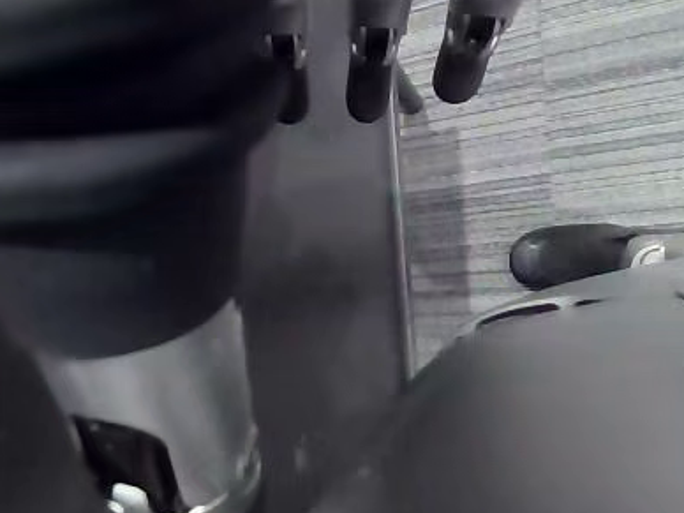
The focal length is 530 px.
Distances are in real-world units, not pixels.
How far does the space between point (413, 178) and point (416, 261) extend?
3.90 inches

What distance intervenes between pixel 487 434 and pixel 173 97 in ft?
0.218

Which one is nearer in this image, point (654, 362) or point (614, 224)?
point (654, 362)

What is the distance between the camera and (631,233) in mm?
539

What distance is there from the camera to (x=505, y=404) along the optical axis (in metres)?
0.089

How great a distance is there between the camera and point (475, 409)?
0.088 metres

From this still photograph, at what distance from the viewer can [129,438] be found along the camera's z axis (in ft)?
0.200

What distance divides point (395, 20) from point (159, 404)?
0.122 meters

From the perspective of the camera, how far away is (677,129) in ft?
1.804

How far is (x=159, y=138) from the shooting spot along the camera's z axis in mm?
50

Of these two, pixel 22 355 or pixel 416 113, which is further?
pixel 416 113

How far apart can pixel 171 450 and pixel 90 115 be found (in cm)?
4.0

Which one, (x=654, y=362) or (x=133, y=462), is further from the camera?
(x=654, y=362)

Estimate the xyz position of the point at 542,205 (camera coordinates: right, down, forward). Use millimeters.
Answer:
(212, -56, 595)

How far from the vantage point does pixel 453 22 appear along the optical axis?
0.147m

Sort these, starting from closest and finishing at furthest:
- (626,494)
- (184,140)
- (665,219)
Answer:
(184,140)
(626,494)
(665,219)

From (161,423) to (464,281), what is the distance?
0.584 m

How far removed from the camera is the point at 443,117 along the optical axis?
636 millimetres

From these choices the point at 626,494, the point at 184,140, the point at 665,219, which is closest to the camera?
the point at 184,140

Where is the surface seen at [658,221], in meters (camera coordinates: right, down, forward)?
(0.307, -0.035, 0.555)

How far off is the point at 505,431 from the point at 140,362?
0.183 ft

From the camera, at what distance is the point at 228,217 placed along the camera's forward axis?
62mm

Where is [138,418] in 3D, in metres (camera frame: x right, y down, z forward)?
(-0.024, 0.019, 0.060)
